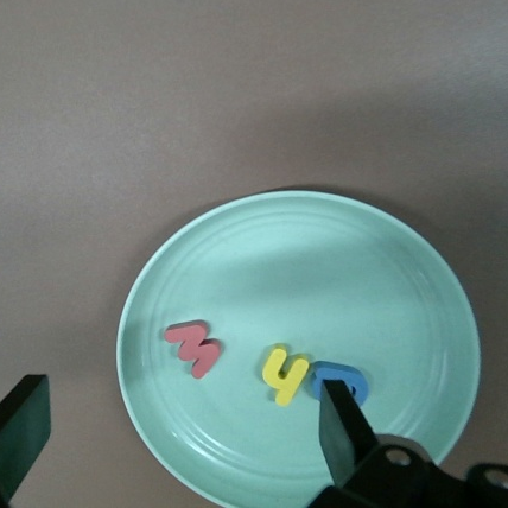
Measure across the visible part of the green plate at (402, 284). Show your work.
Physical size ≈ 19.7 cm
Edge pixels: (123, 401), (463, 290)
Size in the image = sqrt((463 - 123)^2 + (401 - 290)^2) = 358 px
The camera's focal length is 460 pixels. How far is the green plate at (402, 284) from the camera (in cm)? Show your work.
Distance from the camera = focal length * physical size / size in the image = 460 * 19.7 / 358 = 25.3 cm
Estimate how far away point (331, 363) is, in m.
0.27
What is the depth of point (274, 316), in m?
0.27
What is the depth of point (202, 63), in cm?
25.6
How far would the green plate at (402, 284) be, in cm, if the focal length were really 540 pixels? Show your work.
Distance from the camera = focal length * physical size / size in the image = 540 * 19.7 / 358 = 29.7 cm
